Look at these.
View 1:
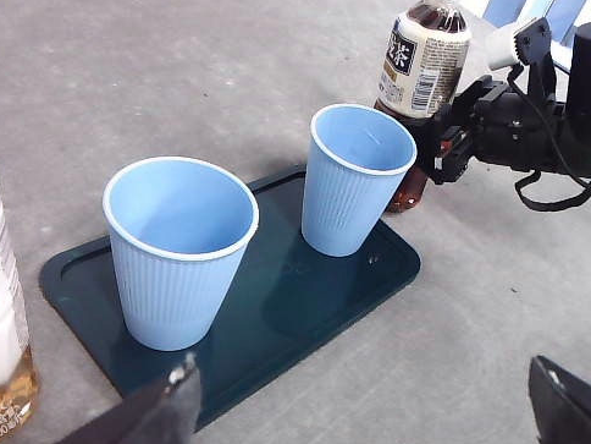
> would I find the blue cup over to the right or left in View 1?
left
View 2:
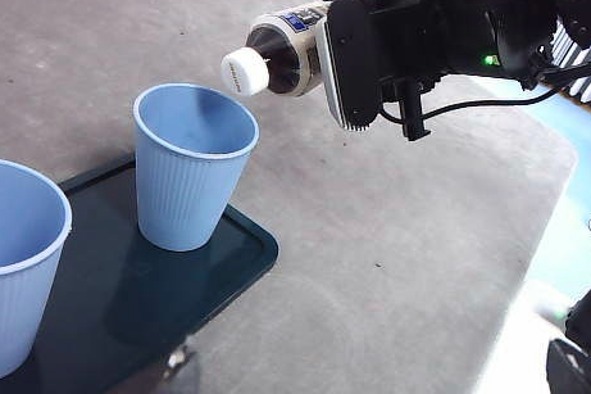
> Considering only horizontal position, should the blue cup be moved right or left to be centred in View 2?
right
